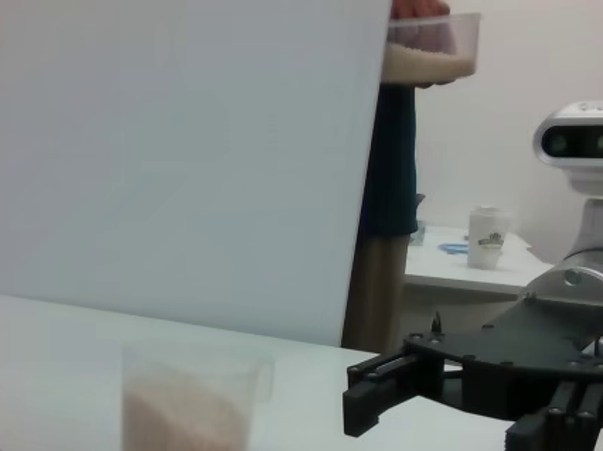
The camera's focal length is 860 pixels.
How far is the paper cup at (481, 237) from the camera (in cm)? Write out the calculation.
Actual size ≈ 7.2 cm
Opposite edges: (467, 236), (503, 239)
Size in the image = √((503 − 467)² + (239 − 236)²) = 36 px
Distance from the camera = focal length × actual size / size in the image = 860 × 7.2 / 36 = 172.0 cm
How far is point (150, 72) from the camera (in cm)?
80.3
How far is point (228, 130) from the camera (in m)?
0.795
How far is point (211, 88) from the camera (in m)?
0.791
